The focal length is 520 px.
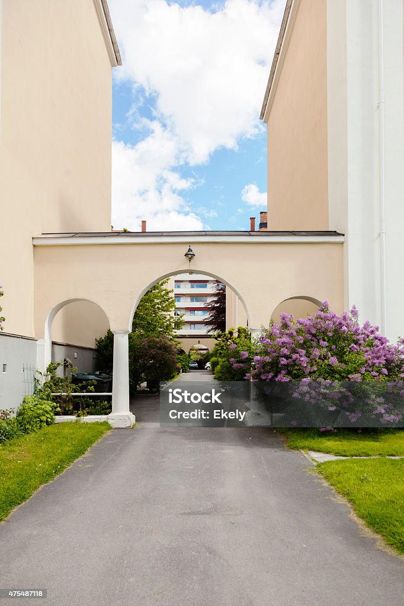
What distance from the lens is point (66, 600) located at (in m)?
3.80

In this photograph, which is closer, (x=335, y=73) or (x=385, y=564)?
(x=385, y=564)

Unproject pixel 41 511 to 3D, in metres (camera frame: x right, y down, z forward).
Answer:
(-1.80, 2.35, 5.87)

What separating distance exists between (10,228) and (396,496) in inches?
359

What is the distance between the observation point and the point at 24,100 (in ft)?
39.9

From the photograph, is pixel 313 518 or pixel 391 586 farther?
pixel 313 518

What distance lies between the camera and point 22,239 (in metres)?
11.9

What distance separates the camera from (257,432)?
36.7 ft

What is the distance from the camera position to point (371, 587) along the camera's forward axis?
3992 millimetres

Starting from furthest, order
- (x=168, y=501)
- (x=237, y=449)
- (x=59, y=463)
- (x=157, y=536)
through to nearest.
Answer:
(x=237, y=449) > (x=59, y=463) > (x=168, y=501) > (x=157, y=536)

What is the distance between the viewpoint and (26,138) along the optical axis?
12.4 meters

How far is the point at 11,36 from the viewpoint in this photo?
11.2m

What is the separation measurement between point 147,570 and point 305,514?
2166 millimetres

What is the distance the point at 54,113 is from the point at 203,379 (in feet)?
59.0

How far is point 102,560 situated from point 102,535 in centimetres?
60

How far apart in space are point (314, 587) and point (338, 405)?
636cm

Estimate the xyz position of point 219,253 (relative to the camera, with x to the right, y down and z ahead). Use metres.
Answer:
(0.42, -1.18, 12.46)

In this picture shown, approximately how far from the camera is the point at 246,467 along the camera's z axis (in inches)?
315

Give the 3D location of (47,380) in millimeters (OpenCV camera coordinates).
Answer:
(-3697, 1845, 12445)

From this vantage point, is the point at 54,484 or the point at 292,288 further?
the point at 292,288

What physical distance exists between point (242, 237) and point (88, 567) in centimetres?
908

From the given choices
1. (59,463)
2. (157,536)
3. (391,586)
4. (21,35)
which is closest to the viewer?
(391,586)

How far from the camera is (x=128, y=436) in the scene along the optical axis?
10727 mm
